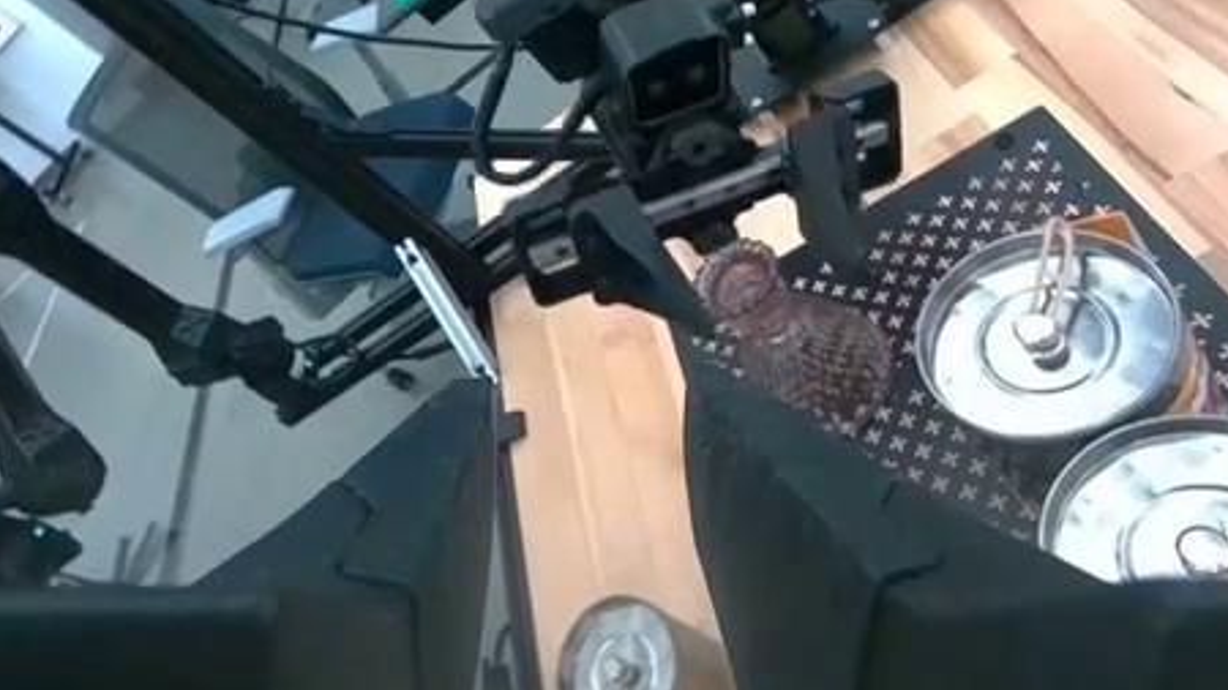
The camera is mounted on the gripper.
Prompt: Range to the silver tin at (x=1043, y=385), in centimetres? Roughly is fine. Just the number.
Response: 27

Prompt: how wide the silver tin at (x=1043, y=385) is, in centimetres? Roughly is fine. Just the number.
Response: 7

